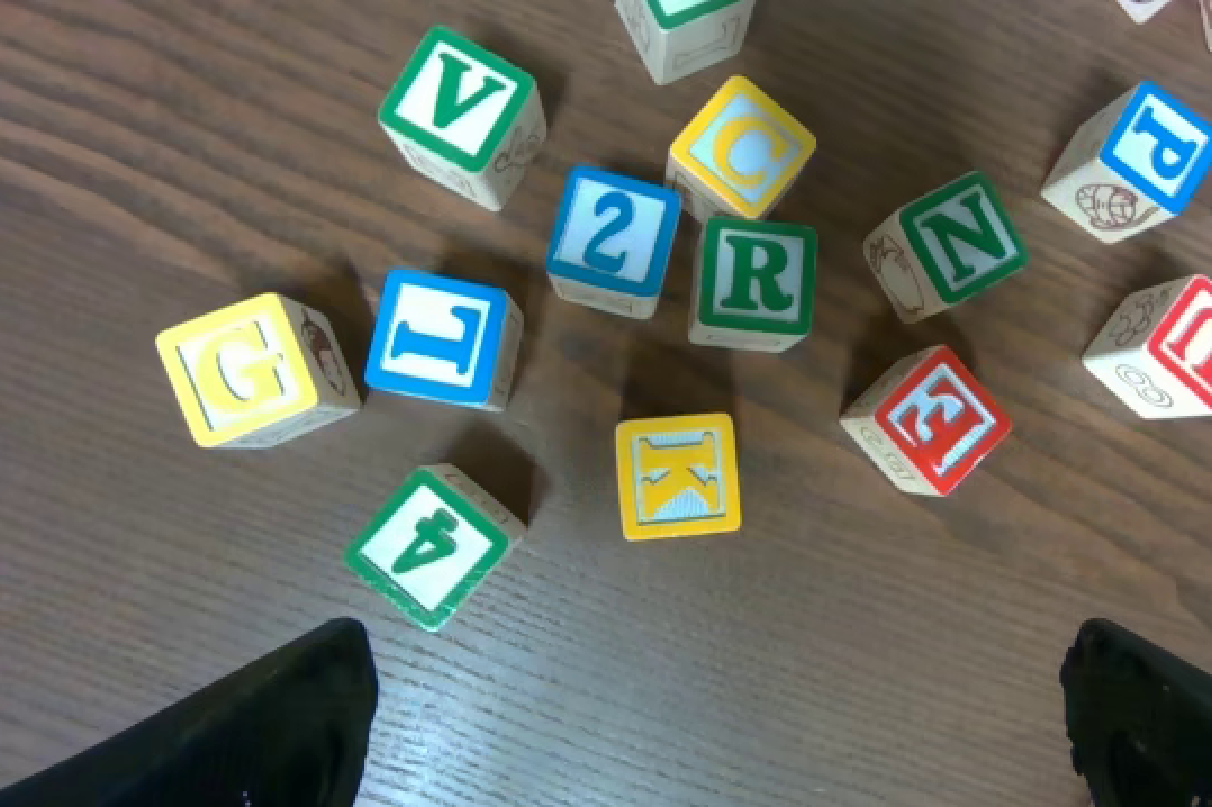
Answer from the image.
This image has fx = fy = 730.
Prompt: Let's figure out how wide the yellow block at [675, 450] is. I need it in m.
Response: Around 0.03 meters, I'd say.

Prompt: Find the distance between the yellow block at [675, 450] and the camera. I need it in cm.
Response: The camera is 19 centimeters from the yellow block at [675, 450].

